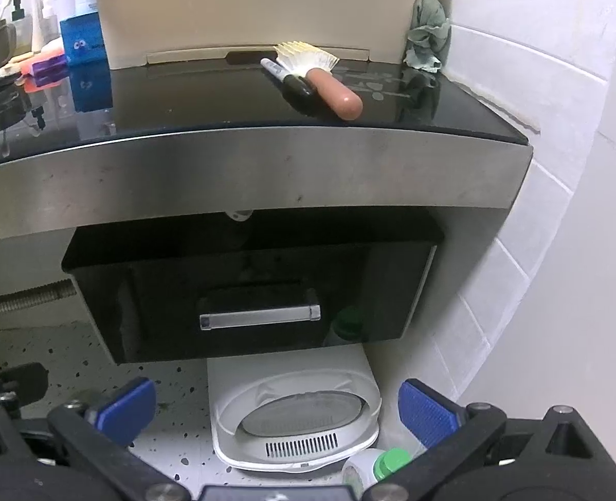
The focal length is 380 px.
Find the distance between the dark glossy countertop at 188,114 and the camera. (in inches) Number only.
10.4

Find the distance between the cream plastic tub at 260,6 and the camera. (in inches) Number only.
14.6

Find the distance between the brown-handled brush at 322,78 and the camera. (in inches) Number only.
11.2

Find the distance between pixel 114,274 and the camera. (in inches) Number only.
15.6

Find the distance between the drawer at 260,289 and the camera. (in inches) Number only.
17.7

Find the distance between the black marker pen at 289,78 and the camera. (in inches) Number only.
12.0

